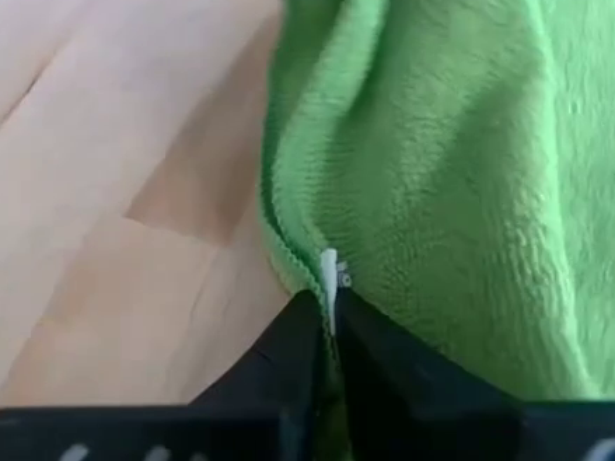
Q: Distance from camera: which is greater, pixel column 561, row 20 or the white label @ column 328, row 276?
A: pixel column 561, row 20
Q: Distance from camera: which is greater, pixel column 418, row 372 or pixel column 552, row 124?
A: pixel column 552, row 124
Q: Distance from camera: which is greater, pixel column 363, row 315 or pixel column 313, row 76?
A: pixel column 313, row 76
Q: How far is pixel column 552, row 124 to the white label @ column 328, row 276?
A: 2.7 inches
